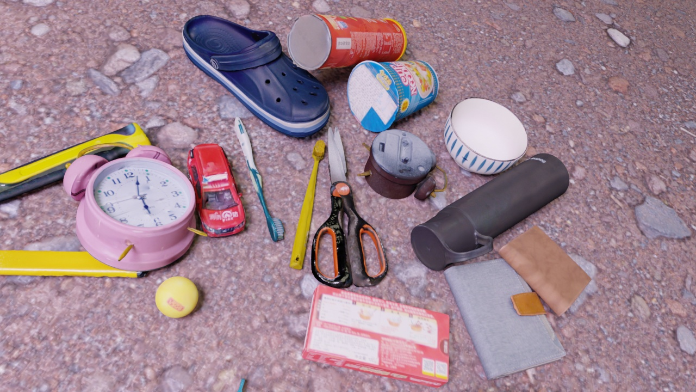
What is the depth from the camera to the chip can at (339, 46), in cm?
70.8
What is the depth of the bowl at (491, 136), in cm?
71.1
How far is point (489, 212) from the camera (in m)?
0.603
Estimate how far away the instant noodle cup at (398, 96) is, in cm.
71.9
